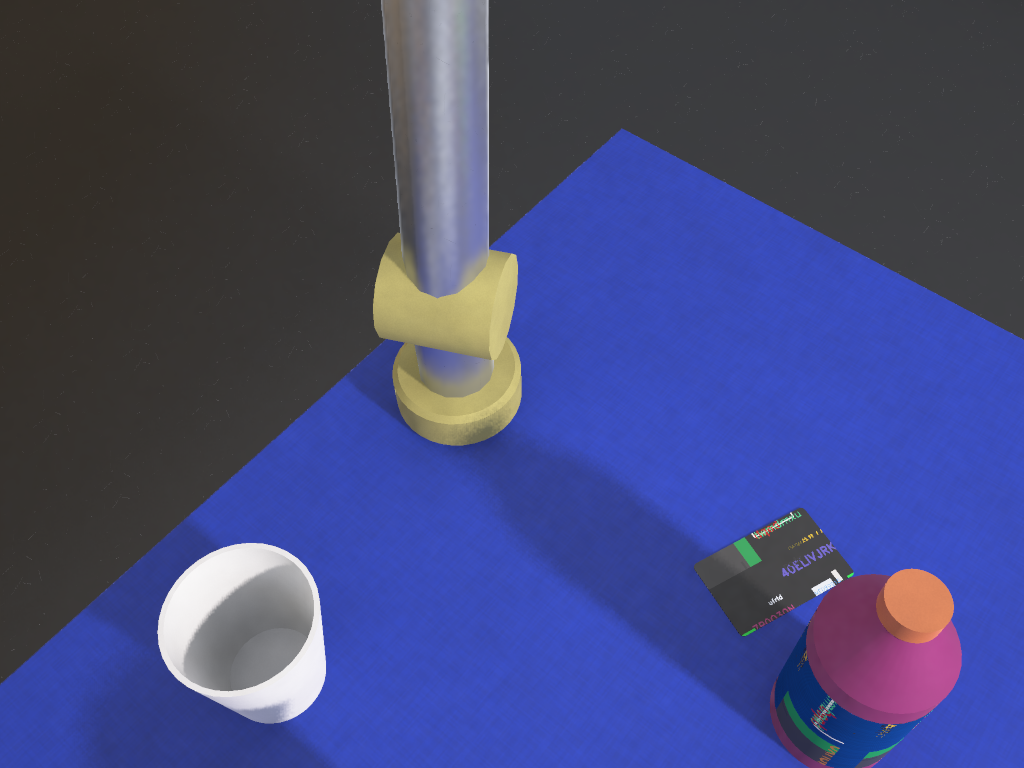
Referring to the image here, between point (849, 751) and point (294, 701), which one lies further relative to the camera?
point (294, 701)

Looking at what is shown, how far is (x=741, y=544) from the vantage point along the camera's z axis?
64.8 centimetres

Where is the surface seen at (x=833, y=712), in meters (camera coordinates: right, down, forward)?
(0.158, 0.162, 0.501)

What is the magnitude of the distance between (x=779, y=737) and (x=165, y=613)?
0.35 meters

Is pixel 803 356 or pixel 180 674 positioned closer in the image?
pixel 180 674

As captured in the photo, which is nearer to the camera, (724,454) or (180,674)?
(180,674)

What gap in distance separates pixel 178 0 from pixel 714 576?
2.21 m

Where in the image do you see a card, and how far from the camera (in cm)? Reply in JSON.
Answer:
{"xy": [772, 571], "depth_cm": 63.7}

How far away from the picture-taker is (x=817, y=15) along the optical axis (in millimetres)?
2280

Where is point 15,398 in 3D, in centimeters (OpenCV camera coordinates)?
(-85.3, 2.5, 174.7)

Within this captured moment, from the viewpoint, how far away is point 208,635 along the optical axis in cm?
58.1

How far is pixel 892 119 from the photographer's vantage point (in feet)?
6.83

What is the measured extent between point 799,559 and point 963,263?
1418 mm

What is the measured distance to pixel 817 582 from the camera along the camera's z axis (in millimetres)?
633

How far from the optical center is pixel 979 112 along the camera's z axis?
208.7cm

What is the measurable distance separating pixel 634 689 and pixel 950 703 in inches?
7.17

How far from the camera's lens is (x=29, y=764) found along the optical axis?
584 mm

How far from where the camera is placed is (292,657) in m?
0.61
